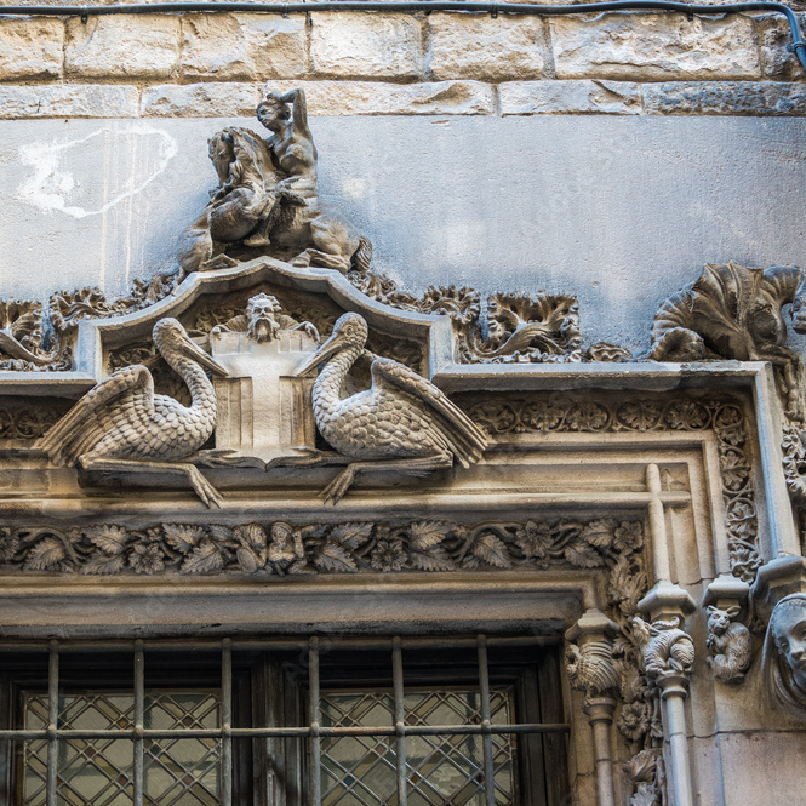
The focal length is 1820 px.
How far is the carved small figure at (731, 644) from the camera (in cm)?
535.2
